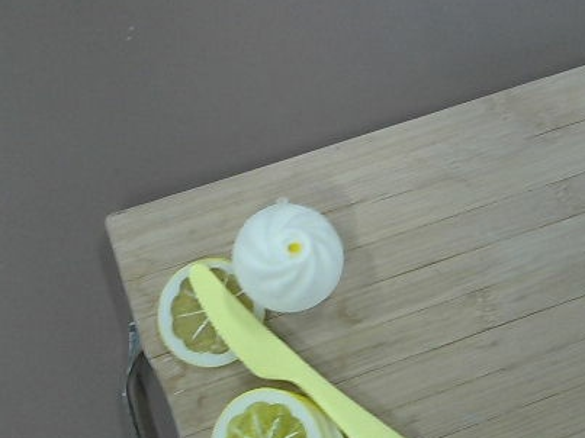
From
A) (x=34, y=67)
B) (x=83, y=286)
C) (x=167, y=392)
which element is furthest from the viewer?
(x=34, y=67)

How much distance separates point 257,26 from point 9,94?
0.157 meters

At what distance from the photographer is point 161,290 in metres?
0.378

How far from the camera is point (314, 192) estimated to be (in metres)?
0.392

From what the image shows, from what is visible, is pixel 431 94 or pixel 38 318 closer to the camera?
pixel 38 318

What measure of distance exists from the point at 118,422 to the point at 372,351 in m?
0.144

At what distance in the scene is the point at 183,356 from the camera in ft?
1.203

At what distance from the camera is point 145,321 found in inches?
14.74

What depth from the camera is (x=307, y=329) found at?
14.79 inches

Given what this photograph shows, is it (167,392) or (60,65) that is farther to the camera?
(60,65)

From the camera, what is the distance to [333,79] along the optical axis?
1.383 feet

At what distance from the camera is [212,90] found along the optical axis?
41.7 cm

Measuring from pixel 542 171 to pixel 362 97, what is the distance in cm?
11.8

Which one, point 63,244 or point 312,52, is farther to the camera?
point 312,52

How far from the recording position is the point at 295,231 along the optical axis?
34.9 cm

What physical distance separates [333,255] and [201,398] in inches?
4.10

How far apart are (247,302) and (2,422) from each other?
0.148 meters

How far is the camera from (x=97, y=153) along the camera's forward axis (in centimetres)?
40.7

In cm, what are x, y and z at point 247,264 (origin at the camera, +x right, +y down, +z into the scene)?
(-2.3, 2.4, 35.3)

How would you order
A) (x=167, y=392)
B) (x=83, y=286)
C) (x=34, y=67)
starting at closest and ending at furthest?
(x=167, y=392) → (x=83, y=286) → (x=34, y=67)

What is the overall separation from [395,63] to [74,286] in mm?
237

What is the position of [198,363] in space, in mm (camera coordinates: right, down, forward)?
(-50, 77, 367)

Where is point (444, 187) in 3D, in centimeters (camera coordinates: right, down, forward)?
(9.0, -1.8, 39.5)
